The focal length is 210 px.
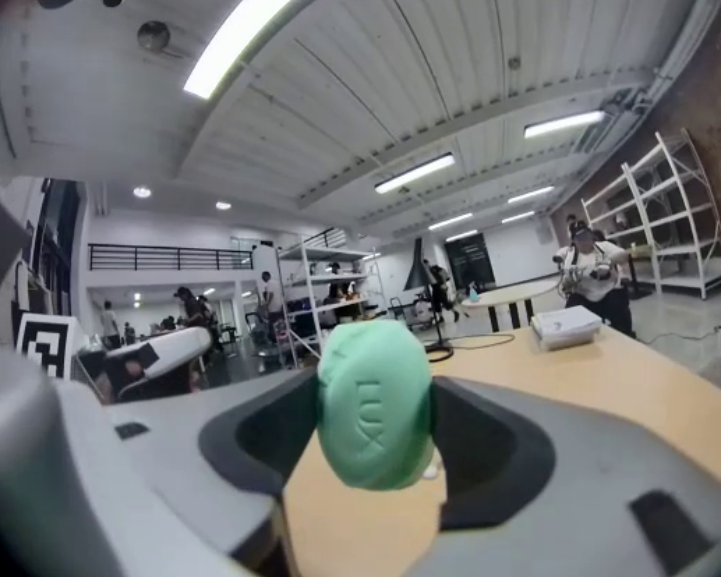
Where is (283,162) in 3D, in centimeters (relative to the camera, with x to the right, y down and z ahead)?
(-105.0, -166.1, 245.5)

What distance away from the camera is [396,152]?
246.6cm

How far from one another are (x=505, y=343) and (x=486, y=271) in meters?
5.48

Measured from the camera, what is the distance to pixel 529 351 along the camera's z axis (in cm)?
59.5

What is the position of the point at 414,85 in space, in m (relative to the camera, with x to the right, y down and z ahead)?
(0.517, -2.016, 1.513)

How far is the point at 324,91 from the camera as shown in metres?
1.49

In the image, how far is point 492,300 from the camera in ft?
5.99

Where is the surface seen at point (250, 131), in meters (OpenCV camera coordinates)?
(-1.218, -1.648, 1.781)

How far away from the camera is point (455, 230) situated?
5.21m

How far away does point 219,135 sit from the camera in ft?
5.58

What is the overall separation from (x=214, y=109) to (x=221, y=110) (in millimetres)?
61

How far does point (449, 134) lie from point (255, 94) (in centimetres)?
220.5

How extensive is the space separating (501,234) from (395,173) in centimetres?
397.8

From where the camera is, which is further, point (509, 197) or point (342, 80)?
point (509, 197)

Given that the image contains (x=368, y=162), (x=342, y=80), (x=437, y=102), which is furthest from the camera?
(x=368, y=162)

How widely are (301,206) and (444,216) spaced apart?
11.765 ft

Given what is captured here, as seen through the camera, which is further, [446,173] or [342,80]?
[446,173]

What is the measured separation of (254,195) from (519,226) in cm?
646.3

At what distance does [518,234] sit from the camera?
4.93 metres

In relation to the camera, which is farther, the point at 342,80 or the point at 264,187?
the point at 264,187

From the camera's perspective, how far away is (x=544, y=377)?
42.2cm

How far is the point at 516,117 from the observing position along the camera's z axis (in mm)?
1921

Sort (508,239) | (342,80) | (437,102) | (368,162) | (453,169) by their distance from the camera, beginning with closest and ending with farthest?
(342,80)
(437,102)
(368,162)
(453,169)
(508,239)
